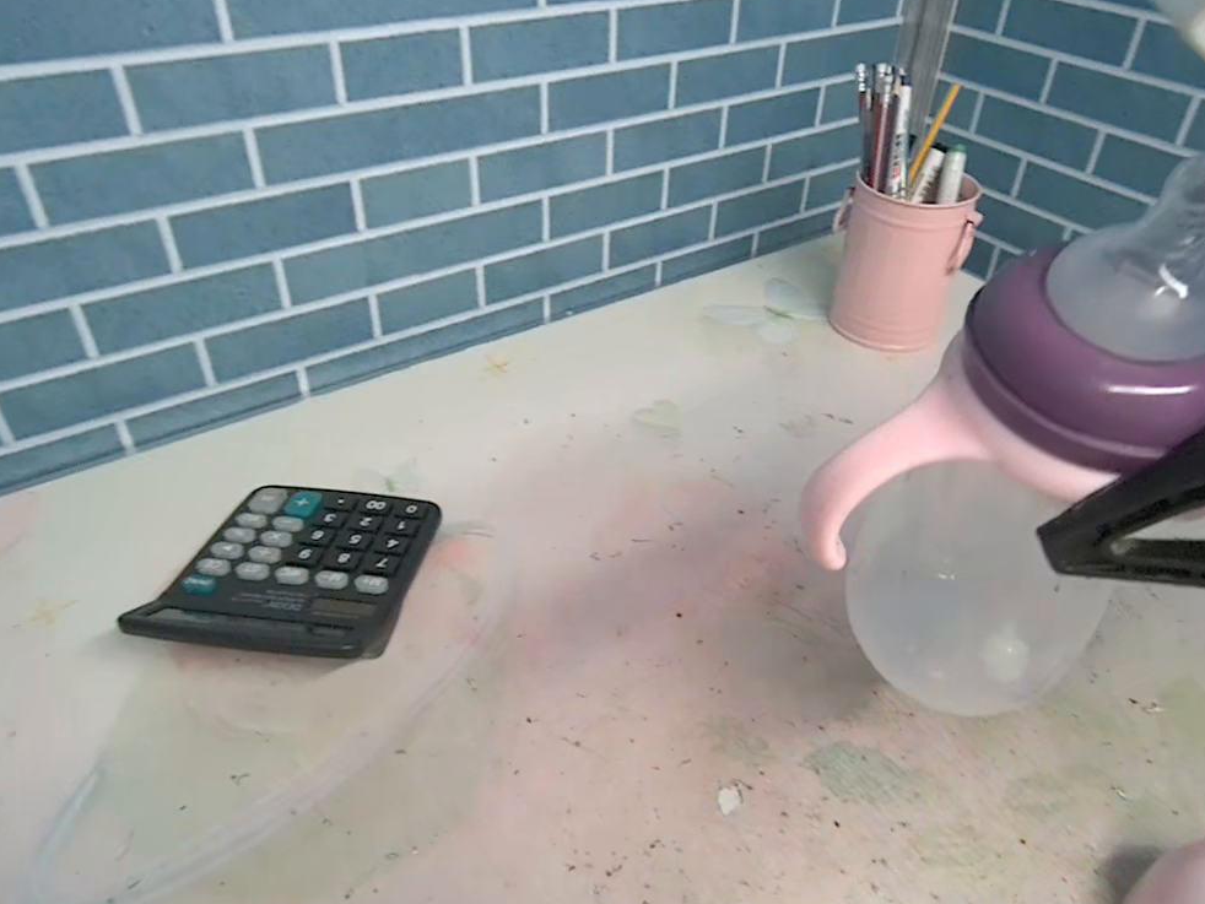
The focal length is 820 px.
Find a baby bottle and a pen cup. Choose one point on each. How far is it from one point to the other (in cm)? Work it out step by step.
Baby bottle: at (1098, 355), depth ≈ 18.8 cm
Pen cup: at (909, 242), depth ≈ 62.7 cm
Difference across the image ≈ 17.6 cm
Depth difference = 62.7 − 18.8 = 43.9 cm
Straight-line distance = √(difference across the image² + depth difference²) = √(17.6² + 43.9²) = 47.3 cm
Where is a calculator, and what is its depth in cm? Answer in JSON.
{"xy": [296, 579], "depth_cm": 42.6}
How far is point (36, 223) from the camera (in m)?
0.48
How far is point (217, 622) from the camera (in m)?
0.40
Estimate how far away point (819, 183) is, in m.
0.85
